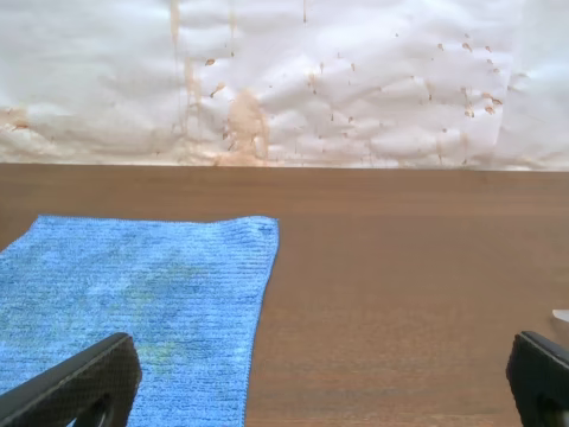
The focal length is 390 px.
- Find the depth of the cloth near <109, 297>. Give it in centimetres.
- 36.9 centimetres
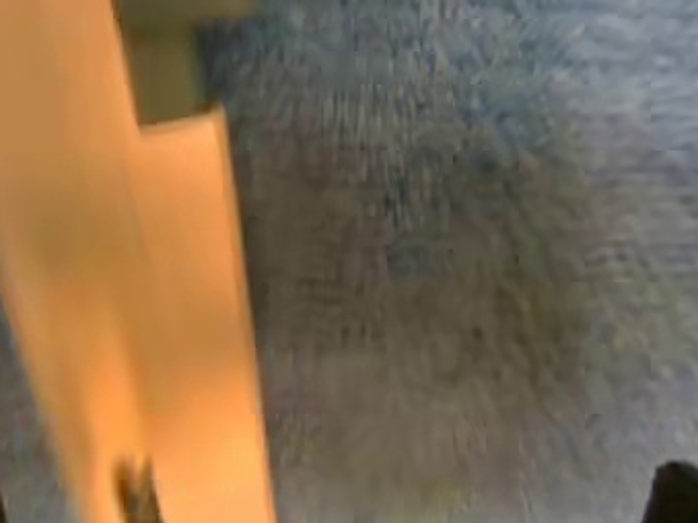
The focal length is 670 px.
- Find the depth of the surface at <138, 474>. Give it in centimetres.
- 10.7 centimetres
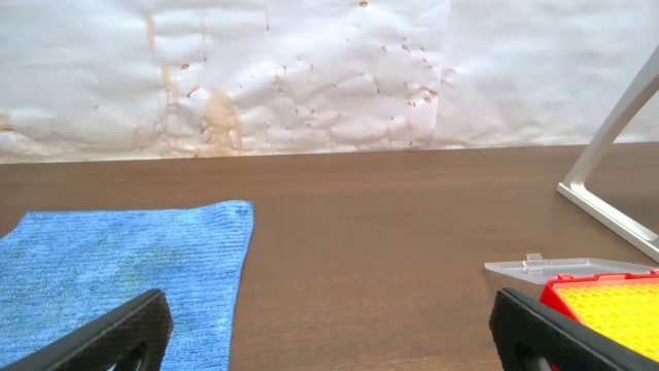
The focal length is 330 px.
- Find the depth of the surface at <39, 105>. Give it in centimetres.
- 55.6 centimetres
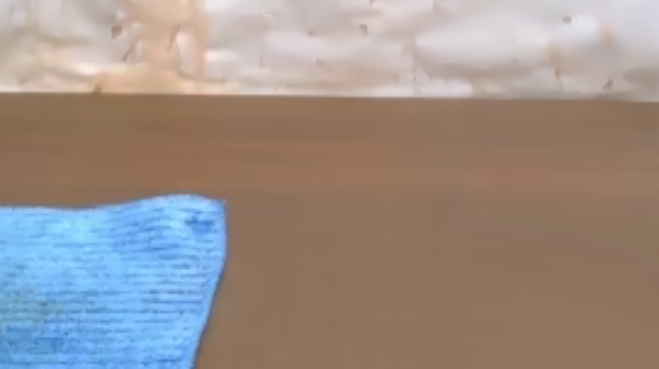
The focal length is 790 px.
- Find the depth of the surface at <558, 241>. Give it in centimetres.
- 45.2 centimetres
